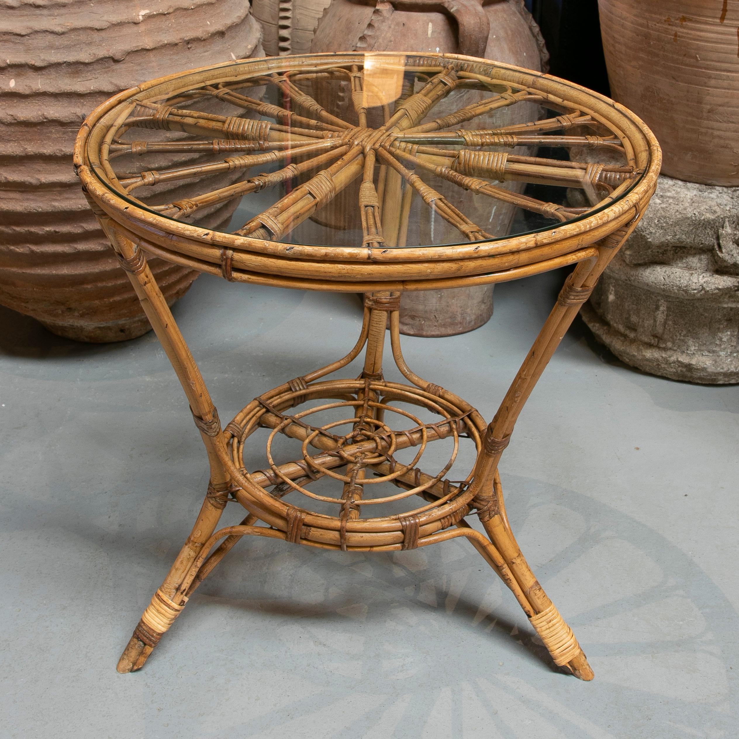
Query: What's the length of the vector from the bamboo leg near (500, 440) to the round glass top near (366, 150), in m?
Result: 0.37
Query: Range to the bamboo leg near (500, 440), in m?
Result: 1.46
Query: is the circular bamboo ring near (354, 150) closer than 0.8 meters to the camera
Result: no
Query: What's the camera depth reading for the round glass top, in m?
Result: 1.43
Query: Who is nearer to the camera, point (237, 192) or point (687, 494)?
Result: point (237, 192)
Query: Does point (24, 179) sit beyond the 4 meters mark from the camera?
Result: no
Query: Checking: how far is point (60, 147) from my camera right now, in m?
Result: 1.71
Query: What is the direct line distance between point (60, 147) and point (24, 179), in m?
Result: 0.07
